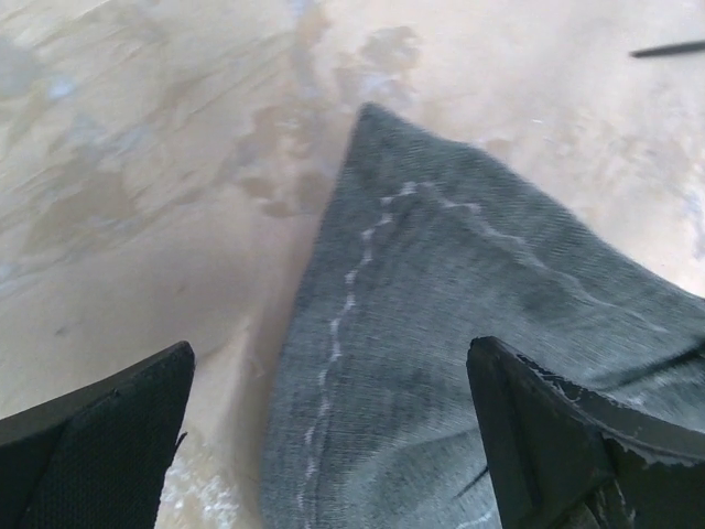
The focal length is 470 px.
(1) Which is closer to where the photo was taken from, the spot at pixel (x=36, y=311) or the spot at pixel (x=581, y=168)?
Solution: spot at pixel (x=36, y=311)
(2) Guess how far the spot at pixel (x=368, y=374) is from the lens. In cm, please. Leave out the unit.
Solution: 20
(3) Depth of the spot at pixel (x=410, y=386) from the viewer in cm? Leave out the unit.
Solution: 20
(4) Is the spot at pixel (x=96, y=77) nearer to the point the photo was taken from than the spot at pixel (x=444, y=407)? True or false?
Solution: true
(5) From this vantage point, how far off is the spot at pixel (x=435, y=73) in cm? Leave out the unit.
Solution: 25
